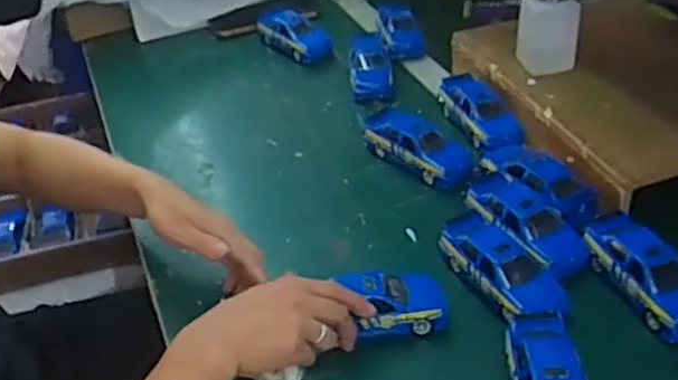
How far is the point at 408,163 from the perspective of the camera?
0.813 meters

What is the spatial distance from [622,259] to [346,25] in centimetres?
73.1

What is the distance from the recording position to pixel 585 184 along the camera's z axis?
2.458 feet

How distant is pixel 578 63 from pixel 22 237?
79.2 cm

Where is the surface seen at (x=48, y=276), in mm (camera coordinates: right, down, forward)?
(-399, 119, 1005)

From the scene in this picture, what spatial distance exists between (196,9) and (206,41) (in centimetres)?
5.2

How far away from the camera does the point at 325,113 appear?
0.944m

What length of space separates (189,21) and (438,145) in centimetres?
52.8

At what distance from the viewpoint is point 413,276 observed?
661 mm

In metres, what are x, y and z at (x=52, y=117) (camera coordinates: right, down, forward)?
(-0.530, -0.133, 1.353)

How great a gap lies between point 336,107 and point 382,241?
27.6 cm

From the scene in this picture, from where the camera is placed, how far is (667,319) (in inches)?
23.91

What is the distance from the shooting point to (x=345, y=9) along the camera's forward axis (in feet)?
4.044

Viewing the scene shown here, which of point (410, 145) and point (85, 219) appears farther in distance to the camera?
point (85, 219)

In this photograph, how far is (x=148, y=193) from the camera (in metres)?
0.674

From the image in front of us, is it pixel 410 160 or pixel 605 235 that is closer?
pixel 605 235

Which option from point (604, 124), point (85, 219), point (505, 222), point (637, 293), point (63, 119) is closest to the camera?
point (637, 293)

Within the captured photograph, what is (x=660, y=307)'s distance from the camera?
61.2 cm

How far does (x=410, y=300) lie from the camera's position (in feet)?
2.050

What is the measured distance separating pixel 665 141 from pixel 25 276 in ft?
2.628

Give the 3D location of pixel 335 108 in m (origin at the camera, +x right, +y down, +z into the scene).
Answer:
(-0.005, -0.105, 0.953)

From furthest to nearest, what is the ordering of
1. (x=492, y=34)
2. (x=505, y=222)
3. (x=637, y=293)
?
(x=492, y=34) > (x=505, y=222) > (x=637, y=293)

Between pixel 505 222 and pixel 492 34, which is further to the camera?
pixel 492 34
